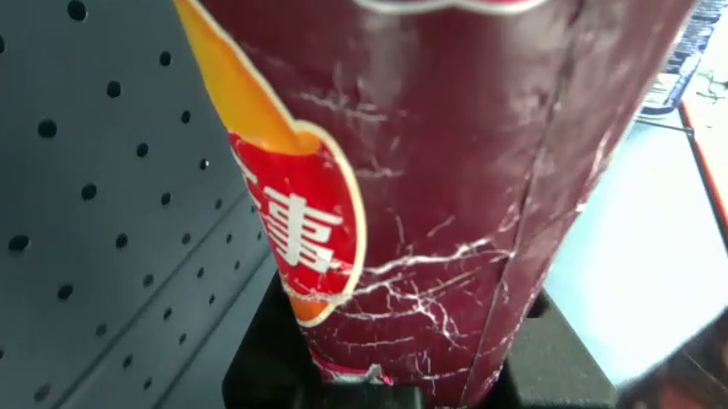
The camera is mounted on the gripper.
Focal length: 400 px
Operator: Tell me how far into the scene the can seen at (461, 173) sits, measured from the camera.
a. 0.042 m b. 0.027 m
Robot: a
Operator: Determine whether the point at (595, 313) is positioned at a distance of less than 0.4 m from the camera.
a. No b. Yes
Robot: b
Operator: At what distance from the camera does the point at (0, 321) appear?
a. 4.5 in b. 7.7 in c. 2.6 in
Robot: a
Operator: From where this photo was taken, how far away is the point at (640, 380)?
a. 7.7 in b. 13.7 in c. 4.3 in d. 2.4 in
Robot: a
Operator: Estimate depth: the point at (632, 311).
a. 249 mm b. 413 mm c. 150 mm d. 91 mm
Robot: a
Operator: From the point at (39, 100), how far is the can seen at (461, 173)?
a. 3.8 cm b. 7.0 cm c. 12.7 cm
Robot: c
